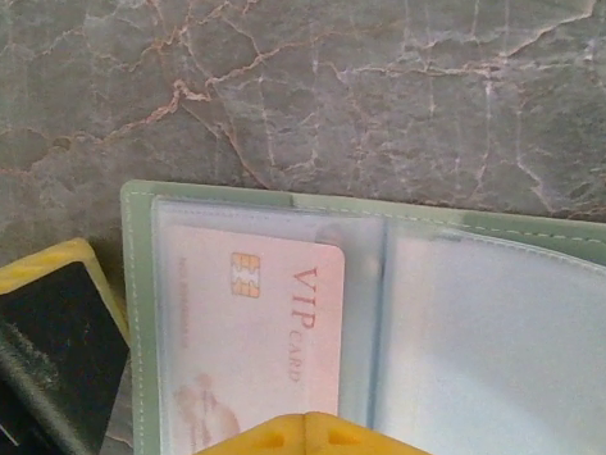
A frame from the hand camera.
Q1. For my depth test, please say which of the point at (126, 165) and the point at (329, 360) is the farther object.
A1. point at (126, 165)

Q2. Quick one: how much further out is the point at (183, 435) than the point at (602, 399)? Use mm. Digits only.
A2. 63

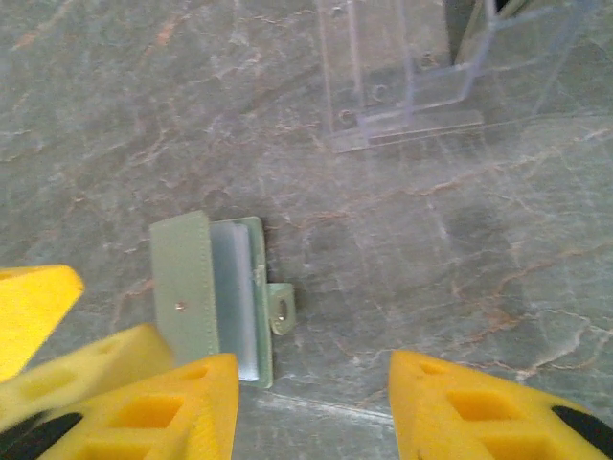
Q3. For my depth test, please say which of the point at (118, 208) and the point at (449, 159) is the farther object.
A3. point at (118, 208)

Q4. Quick one: how much further out is the point at (588, 290) than the point at (464, 410)? Use mm. Digits only.
A4. 96

